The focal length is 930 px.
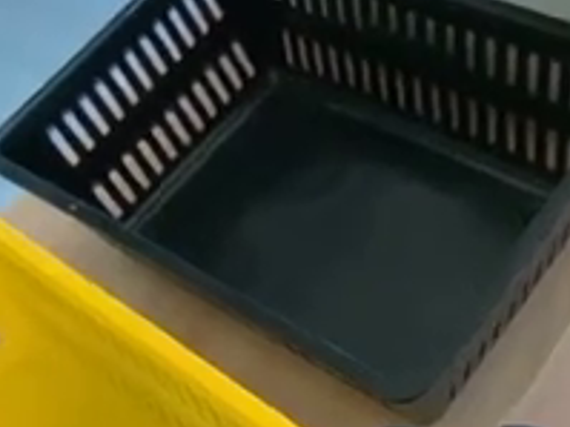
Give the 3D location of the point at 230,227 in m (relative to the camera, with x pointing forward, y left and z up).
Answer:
(0.322, 0.018, -0.006)

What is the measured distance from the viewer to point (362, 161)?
1.073 ft

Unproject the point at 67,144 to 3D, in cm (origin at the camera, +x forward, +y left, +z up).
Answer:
(29.9, 6.7, 2.0)

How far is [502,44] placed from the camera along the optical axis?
274 mm

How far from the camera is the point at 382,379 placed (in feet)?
0.703

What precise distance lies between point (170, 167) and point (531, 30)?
0.134 meters

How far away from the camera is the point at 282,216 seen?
12.64 inches

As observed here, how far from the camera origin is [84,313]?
23.3cm

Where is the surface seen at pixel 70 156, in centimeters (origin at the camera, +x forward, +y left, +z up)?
(30.0, 6.6, 1.7)

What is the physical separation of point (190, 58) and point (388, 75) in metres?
0.066

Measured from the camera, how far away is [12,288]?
26.3cm

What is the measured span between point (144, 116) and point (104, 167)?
0.071ft

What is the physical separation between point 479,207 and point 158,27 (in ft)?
0.392

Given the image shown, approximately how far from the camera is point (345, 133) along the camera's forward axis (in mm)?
335

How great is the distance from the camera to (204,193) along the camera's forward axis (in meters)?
0.332

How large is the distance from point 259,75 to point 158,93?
46 millimetres

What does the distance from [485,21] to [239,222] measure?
0.107 metres

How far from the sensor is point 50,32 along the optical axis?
1940 millimetres
